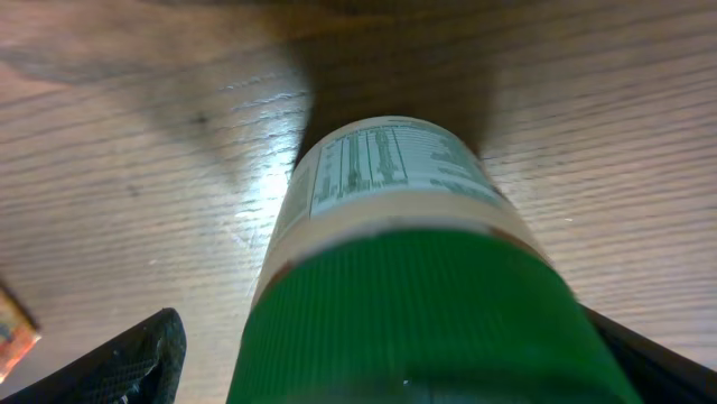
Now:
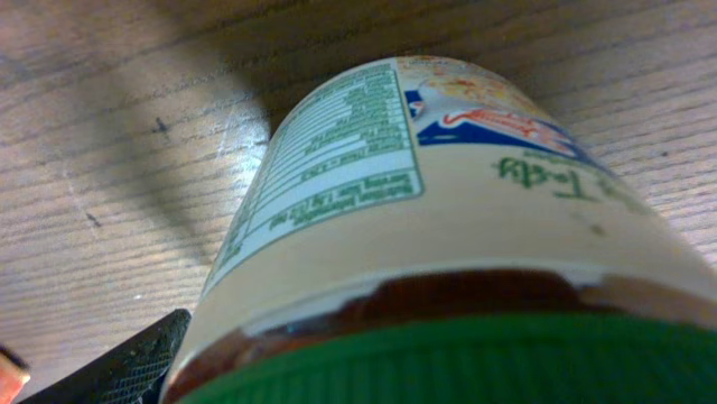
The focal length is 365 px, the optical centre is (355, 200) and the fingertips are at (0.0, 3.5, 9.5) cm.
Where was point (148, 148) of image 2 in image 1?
[188, 134]
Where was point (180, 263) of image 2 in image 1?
[195, 231]
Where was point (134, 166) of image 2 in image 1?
[175, 147]
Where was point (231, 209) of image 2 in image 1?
[243, 187]
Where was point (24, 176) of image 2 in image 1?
[85, 150]
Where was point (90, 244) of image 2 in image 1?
[124, 211]
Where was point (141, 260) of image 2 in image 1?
[163, 228]
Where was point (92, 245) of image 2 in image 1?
[126, 212]
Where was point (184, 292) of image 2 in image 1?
[194, 258]
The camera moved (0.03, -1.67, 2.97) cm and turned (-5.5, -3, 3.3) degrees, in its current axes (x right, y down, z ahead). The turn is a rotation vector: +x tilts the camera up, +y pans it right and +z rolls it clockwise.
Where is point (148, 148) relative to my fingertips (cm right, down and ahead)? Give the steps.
Same point in image 1: (188, 134)
Lens distortion: small
Without the rotation = (188, 134) rotated by (5.5, 3, -3.3) degrees = (203, 108)
Shift in x = 203 - 148 = 55 px
Pixels from centre = 203 - 355 = -152 px
Depth = (focal length * move right - pixels from centre * move ahead) / shift = (365 * 0.03 - (-152) * 2.97) / 55 = (10.95 - (-451.44)) / 55 = 462.39 / 55 = 8.4 cm
Right of the camera = (x - centre x) * depth / focal length = (148 - 355) * 8.4 / 365 = -4.8 cm
Down from the camera = (y - centre y) * depth / focal length = (148 - 200) * 8.4 / 365 = -1.2 cm
From the fingertips = (right, down, depth) - fingertips = (-4.8, -1.2, 8.4) - (0.0, 3.5, 9.5) = (-4.8, -4.7, -1.1) cm
If I closed now, would that point be between the fingertips? no
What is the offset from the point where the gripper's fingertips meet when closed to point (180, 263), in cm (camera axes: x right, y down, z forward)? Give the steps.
Same point in image 1: (195, 231)
Lens distortion: small
Without the rotation = (195, 231) rotated by (5.5, 3, -3.3) degrees = (219, 204)
Shift in y = 204 - 263 = -59 px
Pixels from centre = 204 - 200 = 4 px
Depth = (focal length * move down - pixels from centre * move ahead) / shift = (365 * (-1.67) - 4 * 2.97) / (-59) = (-609.55 - 11.88) / (-59) = -621.43 / (-59) = 10.5 cm
Right of the camera = (x - centre x) * depth / focal length = (180 - 355) * 10.5 / 365 = -5.0 cm
Down from the camera = (y - centre y) * depth / focal length = (263 - 200) * 10.5 / 365 = 1.8 cm
From the fingertips = (right, down, depth) - fingertips = (-5.0, 1.8, 10.5) - (0.0, 3.5, 9.5) = (-5.0, -1.7, 1.0) cm
If I closed now, would that point be between the fingertips? no
